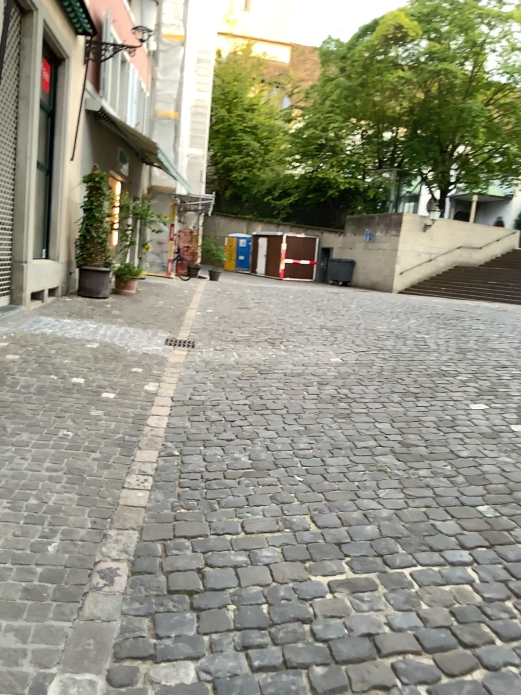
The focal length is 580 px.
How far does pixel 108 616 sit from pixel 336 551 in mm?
1064

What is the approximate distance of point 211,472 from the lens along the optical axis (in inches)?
137

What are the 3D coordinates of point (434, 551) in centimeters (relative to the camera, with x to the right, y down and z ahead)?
(82, 97, 273)

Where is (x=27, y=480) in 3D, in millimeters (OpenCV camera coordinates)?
(-1262, 727, 3102)

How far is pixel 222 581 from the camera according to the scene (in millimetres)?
2445

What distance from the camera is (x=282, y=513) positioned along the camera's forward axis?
3.04m

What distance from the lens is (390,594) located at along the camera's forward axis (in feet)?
7.85

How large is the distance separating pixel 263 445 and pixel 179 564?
149 cm

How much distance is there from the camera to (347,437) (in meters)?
4.19

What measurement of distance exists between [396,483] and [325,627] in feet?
4.58

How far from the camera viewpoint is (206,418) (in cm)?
444

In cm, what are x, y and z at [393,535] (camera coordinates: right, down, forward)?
(65, 94, 286)

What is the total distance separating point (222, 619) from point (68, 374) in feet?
10.7

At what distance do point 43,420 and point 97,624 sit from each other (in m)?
2.08

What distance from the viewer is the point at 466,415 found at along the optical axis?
15.8 feet

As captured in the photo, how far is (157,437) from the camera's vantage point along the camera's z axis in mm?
3945

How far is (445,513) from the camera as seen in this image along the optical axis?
3.10 meters

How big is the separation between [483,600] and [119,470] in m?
2.04
